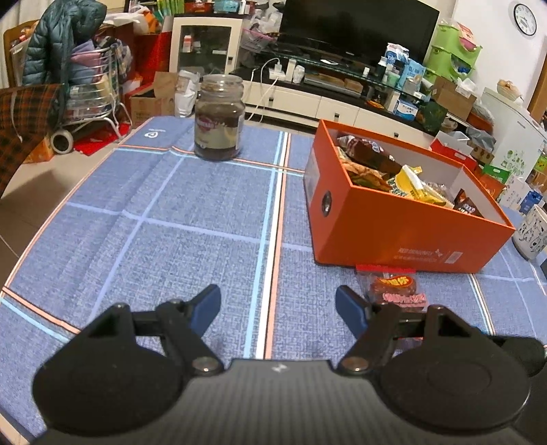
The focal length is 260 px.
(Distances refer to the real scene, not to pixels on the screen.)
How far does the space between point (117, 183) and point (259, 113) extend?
4.315 feet

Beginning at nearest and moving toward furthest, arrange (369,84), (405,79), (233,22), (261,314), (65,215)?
(261,314), (65,215), (233,22), (405,79), (369,84)

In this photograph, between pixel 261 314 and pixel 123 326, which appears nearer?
pixel 123 326

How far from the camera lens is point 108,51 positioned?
2.611 ft

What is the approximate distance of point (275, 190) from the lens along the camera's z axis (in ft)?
1.191

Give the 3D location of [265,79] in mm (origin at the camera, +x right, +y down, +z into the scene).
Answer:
(-102, -887, 1346)

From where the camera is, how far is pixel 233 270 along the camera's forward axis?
254 millimetres

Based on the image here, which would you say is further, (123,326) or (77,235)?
(77,235)

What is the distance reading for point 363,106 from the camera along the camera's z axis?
54.12 inches

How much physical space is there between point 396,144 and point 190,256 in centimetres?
33.0

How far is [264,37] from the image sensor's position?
125.6 centimetres

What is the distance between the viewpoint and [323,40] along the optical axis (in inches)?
54.01

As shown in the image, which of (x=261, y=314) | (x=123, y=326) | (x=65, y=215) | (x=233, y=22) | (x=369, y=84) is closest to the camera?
(x=123, y=326)

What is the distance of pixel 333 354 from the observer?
0.677 ft

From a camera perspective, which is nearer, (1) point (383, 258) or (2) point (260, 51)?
(1) point (383, 258)

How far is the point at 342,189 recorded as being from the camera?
0.224 meters

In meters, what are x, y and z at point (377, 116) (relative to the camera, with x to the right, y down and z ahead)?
(0.590, -0.685, 1.385)

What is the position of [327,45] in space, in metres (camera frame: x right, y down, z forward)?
(0.305, -1.237, 1.391)

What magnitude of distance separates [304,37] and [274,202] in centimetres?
163.8

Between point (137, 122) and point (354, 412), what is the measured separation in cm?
158.1

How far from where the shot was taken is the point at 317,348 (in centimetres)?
20.9

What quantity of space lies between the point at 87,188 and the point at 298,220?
314 millimetres
